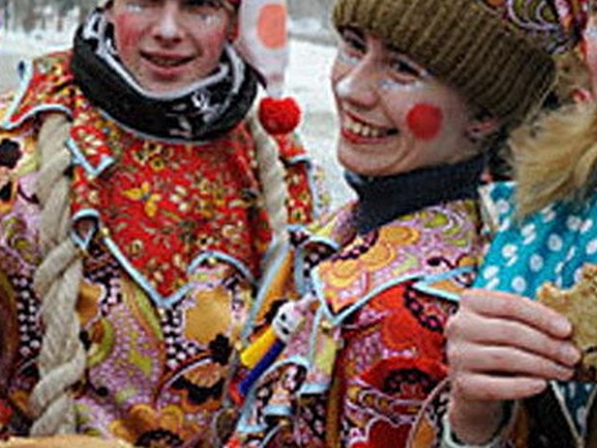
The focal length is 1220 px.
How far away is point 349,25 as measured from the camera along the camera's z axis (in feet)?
7.74

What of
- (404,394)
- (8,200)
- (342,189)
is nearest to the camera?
(404,394)

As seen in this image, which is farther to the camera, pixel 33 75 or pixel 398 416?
pixel 33 75

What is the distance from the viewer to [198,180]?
3108mm

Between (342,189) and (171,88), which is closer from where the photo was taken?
(171,88)

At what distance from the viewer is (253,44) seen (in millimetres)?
3196

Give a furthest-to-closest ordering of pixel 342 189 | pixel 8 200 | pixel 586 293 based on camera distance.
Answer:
pixel 342 189 → pixel 8 200 → pixel 586 293

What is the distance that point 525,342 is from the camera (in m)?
1.72

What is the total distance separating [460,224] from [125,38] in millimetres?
1176

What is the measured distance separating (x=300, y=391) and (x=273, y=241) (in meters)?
0.97

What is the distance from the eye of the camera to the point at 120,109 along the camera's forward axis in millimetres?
3043

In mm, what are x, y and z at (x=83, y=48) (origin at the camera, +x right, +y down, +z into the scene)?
(-553, -451, 3111)

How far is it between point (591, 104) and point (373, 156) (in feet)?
1.40

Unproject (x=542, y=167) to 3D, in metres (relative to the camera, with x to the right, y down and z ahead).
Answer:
(0.41, -0.10, 2.09)

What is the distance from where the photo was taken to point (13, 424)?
2908 mm

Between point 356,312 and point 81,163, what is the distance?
3.62ft

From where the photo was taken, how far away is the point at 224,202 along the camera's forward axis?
312 cm

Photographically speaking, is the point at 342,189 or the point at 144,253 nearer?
the point at 144,253

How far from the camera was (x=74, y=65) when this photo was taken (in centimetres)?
312

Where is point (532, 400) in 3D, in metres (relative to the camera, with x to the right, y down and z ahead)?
(0.38, 0.28, 2.00)

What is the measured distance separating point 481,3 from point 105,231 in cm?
115

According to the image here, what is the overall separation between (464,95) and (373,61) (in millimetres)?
184

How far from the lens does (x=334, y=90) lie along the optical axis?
2398 mm
